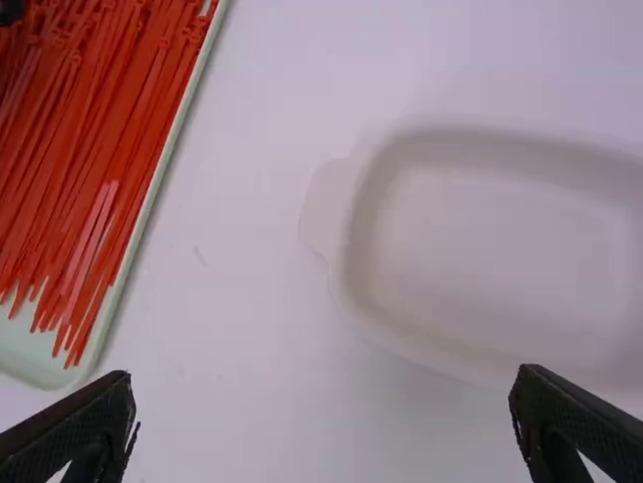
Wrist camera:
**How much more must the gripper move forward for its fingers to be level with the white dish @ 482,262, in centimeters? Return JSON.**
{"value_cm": 14.7}

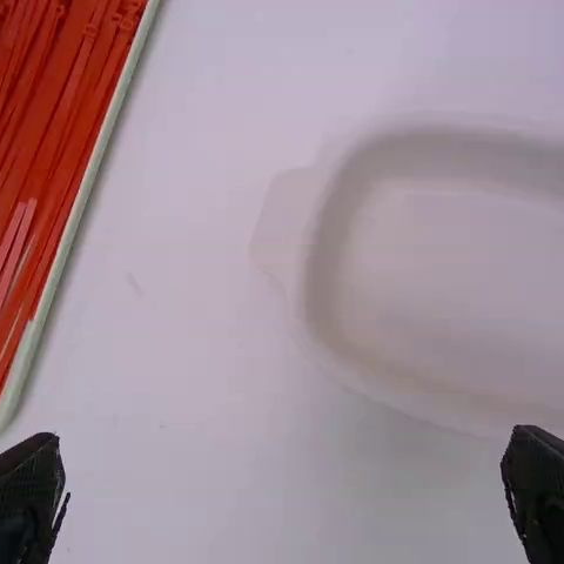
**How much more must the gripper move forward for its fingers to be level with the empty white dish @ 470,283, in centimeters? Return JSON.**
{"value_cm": 15.2}

